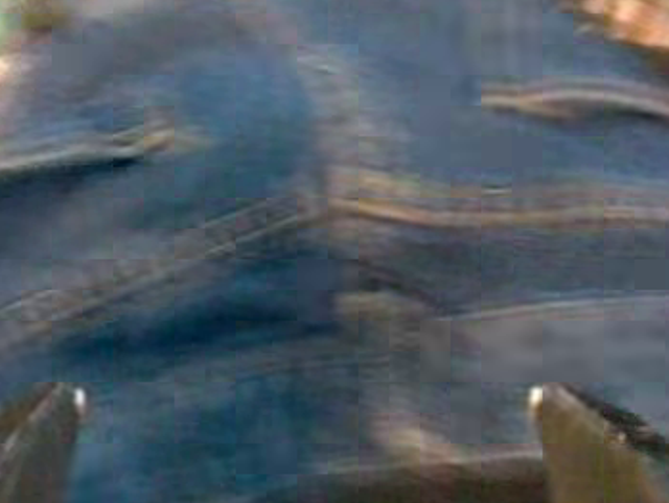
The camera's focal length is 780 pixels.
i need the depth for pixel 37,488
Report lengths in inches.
3.4 inches
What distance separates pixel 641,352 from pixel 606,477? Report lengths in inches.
5.0 inches
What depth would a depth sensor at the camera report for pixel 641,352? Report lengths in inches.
8.3 inches
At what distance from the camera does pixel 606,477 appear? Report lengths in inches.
3.7 inches
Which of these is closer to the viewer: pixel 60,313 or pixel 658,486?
pixel 658,486
